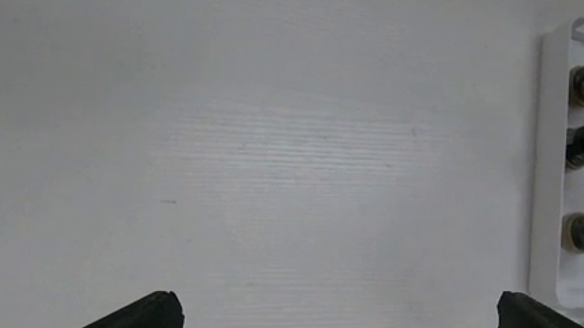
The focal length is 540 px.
The gripper needs to line up with the tray at (550, 182); what side-to-side move does that take in inches? A rough figure will do. Just the number. Count right as positive. Answer: 7
Give me the depth of the tray at (550, 182). Report lengths in inches. A rough figure will do. Just the number. Answer: 19
